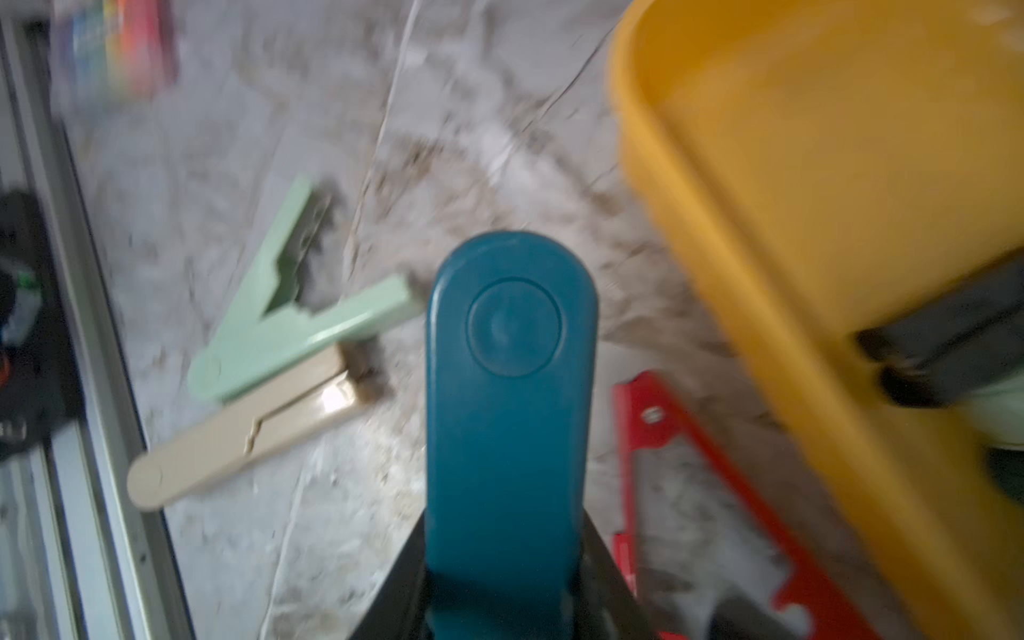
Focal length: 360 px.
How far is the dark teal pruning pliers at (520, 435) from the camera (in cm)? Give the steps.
Real span ≈ 3.1 cm
Endpoints: (426, 435), (588, 435)
Apparent span = 588 − 426 = 162 px
Depth = focal length × real span ÷ apparent span = 360 × 3.1 ÷ 162 = 6.9 cm
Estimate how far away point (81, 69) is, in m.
0.311
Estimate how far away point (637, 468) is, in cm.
19.0
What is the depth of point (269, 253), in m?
0.227
